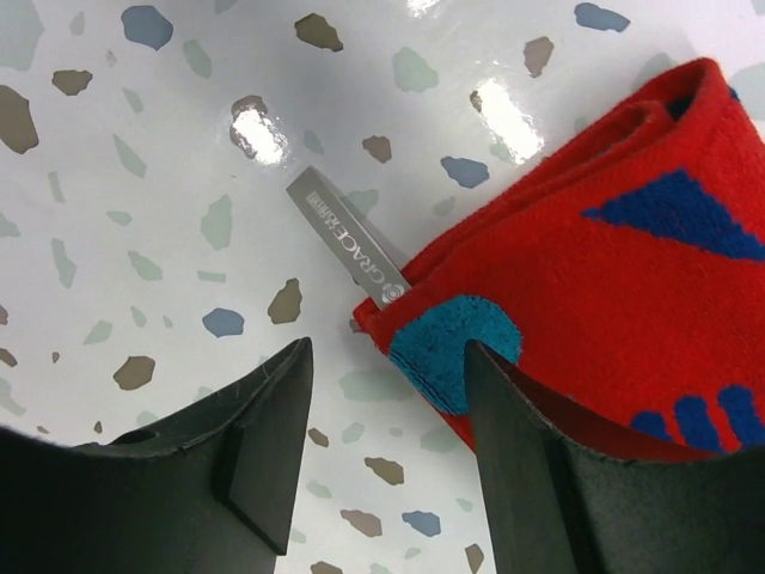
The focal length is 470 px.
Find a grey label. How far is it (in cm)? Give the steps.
Position in the image: (312, 191)
Opposite edges: (300, 176), (393, 299)
Size in pixels = sqrt((393 - 300)**2 + (299 - 176)**2) = 154 px
Physical size ~ 5.2 cm
Depth = focal length * physical size / size in pixels = 470 * 5.2 / 154 = 15.9 cm
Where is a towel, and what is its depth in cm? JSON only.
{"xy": [610, 274], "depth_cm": 14.0}
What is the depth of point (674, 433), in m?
0.165
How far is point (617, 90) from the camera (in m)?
0.143
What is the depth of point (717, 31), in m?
0.136
